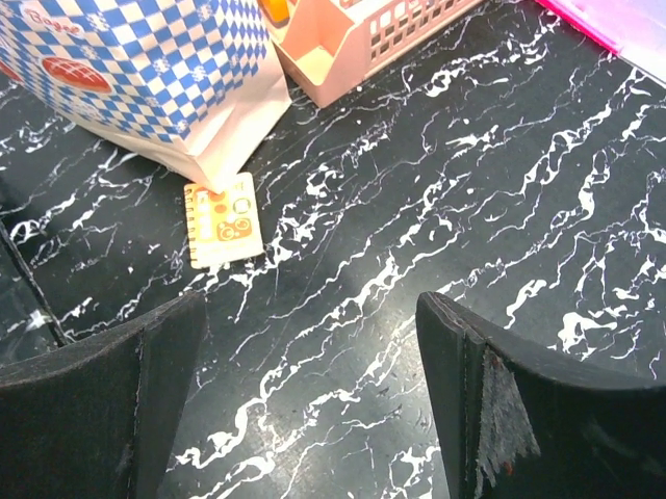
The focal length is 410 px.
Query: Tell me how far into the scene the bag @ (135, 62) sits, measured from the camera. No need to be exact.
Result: 30 cm
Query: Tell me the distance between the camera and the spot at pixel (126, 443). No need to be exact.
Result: 9 cm
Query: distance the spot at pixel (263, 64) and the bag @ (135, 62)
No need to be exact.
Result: 16 cm
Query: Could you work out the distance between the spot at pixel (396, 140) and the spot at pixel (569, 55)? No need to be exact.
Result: 24 cm
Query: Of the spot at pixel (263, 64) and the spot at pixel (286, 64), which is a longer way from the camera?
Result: the spot at pixel (286, 64)
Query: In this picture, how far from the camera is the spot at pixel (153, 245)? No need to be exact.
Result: 47 cm
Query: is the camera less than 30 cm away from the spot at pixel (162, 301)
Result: no
